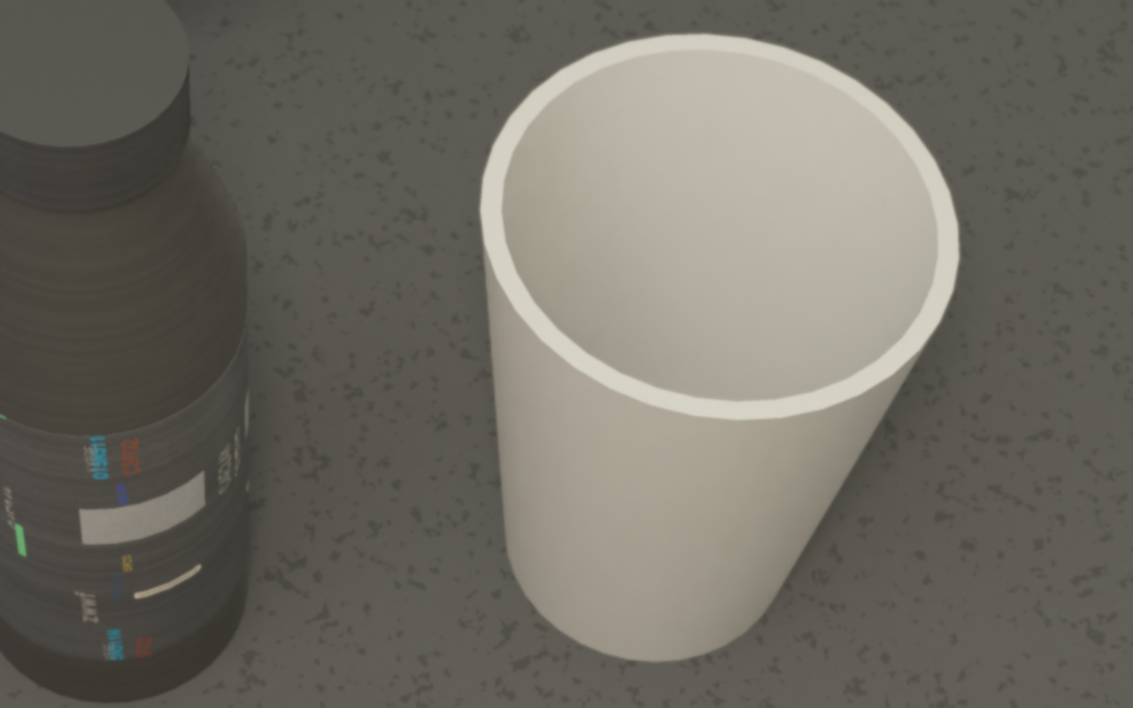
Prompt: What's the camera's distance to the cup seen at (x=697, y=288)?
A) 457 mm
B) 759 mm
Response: A

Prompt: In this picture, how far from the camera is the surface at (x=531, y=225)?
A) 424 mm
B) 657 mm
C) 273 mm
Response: A

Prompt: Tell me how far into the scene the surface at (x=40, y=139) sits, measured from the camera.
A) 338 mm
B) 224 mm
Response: A

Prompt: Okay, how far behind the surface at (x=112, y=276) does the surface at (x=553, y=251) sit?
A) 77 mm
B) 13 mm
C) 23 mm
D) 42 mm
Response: A

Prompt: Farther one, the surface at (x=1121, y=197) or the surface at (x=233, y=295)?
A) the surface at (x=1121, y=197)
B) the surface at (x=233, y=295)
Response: A

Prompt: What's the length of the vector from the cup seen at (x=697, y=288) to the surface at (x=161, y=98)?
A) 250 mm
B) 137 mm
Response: B

